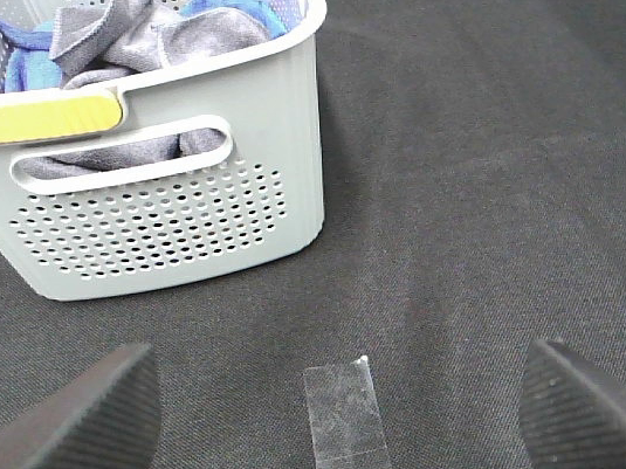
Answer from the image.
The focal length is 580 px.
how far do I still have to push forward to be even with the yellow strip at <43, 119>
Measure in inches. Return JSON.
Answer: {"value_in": 7.5}
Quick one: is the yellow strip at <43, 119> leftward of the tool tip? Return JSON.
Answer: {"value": true}
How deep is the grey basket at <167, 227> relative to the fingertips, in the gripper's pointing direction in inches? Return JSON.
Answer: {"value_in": 10.1}
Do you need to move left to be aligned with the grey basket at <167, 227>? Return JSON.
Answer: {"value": true}
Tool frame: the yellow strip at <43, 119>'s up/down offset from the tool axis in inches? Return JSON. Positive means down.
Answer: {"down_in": -0.9}
